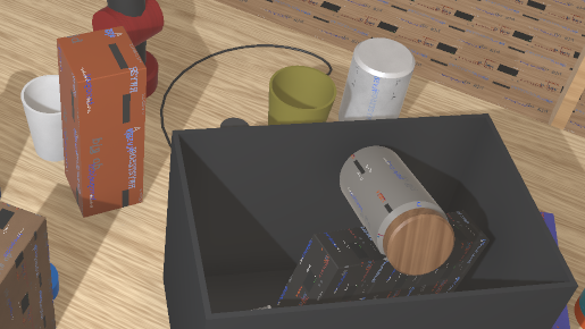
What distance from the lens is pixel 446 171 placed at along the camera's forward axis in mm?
908

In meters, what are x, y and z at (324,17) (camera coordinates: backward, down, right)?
(-2.636, -0.428, 0.092)

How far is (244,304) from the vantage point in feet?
3.065

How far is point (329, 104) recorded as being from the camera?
1.004 m

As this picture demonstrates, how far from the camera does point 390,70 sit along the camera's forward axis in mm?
1063

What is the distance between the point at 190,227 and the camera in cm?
71.6

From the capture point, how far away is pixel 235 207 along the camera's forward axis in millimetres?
878

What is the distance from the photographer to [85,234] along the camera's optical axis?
970mm

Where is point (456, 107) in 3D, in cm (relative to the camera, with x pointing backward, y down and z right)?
(-120.5, -7.5, 21.4)

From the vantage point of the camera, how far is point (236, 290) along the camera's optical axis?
37.19 inches

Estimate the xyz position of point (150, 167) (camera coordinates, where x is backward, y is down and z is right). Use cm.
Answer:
(-105.3, 0.3, -16.8)

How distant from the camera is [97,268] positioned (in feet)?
3.089
